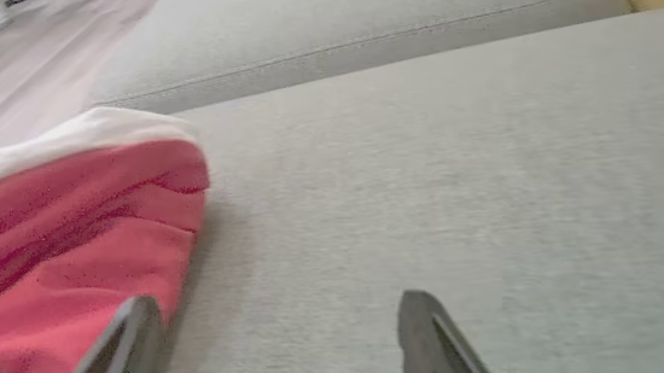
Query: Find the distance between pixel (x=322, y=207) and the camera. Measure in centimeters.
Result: That's 24.5 centimeters.
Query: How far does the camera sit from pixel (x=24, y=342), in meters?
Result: Approximately 0.163 meters.
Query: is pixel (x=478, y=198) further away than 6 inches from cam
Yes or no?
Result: yes
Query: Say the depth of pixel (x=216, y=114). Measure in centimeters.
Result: Depth: 38.1 centimeters.
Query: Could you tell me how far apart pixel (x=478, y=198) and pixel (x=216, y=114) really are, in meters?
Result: It comes to 0.206 meters.
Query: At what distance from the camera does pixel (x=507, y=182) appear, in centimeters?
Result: About 23.0 centimeters.
